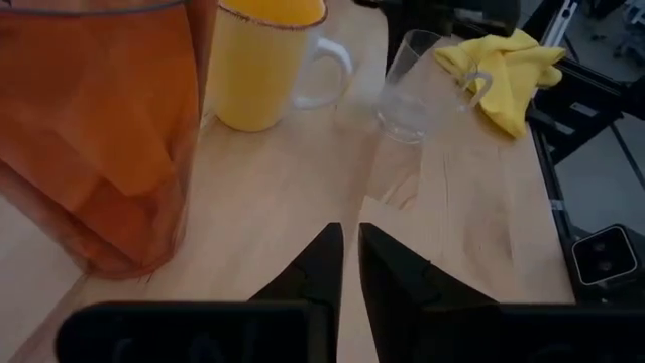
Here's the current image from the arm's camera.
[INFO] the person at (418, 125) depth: No person visible
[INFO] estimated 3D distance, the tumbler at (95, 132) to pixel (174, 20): 39 millimeters
